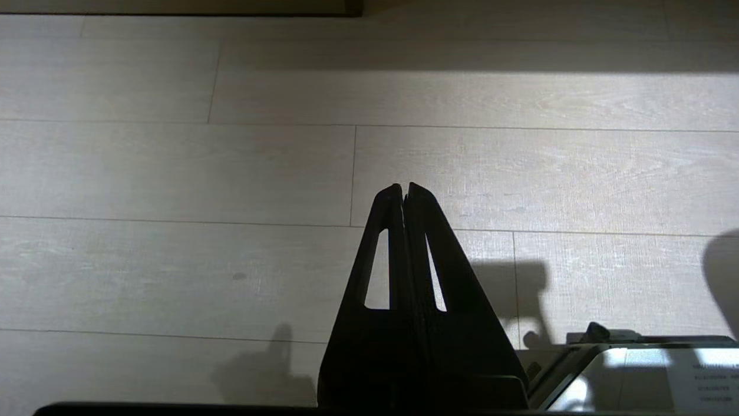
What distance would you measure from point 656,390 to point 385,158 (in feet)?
1.63

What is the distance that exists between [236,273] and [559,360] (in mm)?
502

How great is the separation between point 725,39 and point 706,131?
20.3cm

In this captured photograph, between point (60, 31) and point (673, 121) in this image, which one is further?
point (60, 31)

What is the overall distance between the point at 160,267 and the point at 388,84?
0.53 meters

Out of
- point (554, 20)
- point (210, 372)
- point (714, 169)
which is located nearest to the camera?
point (210, 372)

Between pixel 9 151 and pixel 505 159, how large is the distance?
943mm

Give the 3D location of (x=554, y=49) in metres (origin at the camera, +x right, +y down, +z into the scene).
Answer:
(0.362, -0.311, 0.745)

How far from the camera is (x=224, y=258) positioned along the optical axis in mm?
662

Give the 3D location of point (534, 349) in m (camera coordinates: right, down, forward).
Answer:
(0.264, 0.225, 0.605)

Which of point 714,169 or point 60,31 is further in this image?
point 60,31

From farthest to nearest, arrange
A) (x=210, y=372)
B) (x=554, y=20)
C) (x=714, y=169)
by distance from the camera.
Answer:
(x=554, y=20)
(x=714, y=169)
(x=210, y=372)

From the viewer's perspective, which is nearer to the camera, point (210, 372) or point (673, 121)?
point (210, 372)

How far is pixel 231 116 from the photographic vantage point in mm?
735

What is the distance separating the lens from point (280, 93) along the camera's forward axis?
74.5cm

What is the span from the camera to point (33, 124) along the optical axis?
0.75 metres

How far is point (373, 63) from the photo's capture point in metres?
0.76

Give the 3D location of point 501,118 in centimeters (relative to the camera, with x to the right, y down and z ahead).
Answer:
(24.7, -16.8, 71.3)

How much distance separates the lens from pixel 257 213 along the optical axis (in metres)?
0.68

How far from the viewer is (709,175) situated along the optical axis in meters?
0.67

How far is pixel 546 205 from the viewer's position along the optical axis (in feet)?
2.19

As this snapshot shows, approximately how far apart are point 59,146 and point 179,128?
23.6cm

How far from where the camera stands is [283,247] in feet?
2.18
